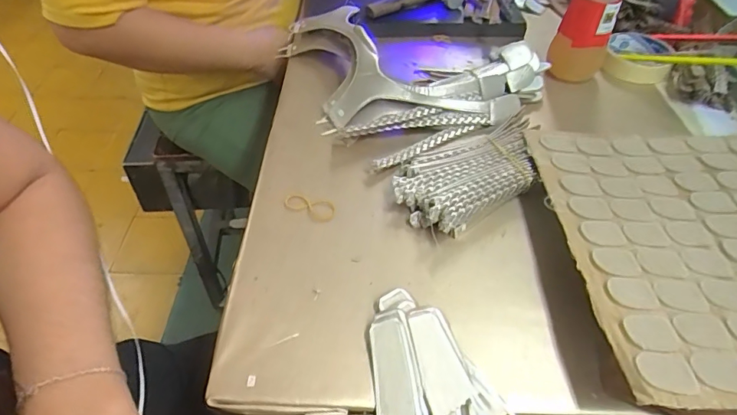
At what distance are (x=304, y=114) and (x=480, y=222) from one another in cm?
24.0

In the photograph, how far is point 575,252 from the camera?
348 mm

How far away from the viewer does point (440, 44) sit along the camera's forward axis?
635mm

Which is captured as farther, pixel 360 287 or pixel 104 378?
pixel 360 287

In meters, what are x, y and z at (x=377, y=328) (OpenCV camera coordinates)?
(0.006, 0.089, 0.336)

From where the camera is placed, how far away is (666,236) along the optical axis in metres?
0.367

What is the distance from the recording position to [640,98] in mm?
566

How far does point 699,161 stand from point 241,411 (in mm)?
459

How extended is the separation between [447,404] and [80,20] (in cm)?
55.8

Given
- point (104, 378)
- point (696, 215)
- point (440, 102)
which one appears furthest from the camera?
point (440, 102)

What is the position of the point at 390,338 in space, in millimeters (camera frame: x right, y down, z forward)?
(16, 93, 328)

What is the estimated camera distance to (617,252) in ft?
1.155

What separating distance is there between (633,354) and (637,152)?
0.238m

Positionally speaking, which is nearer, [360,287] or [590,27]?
[360,287]

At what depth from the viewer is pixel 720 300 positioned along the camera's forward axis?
323 mm

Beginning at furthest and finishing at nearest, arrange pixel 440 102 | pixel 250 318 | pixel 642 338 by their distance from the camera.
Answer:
pixel 440 102 → pixel 250 318 → pixel 642 338

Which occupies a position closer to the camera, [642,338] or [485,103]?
[642,338]

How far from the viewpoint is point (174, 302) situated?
1.205 m

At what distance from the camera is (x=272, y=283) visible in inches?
14.79

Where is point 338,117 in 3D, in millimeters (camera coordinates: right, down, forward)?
(-33, -99, 507)

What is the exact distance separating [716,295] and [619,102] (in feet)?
1.029

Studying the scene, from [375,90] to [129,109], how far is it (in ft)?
4.696

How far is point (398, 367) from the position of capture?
0.315 m
